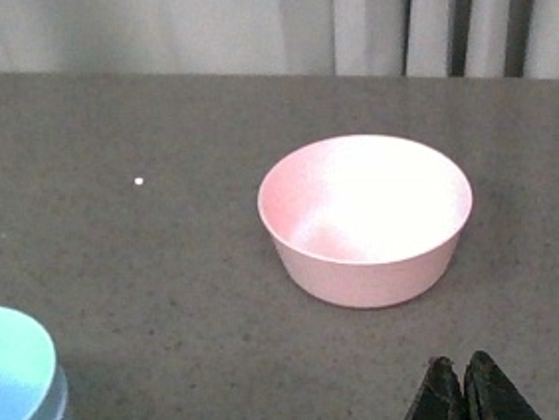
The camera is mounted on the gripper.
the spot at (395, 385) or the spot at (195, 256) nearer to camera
spot at (395, 385)

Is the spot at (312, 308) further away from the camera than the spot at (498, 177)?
no

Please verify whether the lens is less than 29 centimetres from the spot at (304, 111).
no

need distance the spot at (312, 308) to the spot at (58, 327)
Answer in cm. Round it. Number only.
14

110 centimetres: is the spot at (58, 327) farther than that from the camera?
no

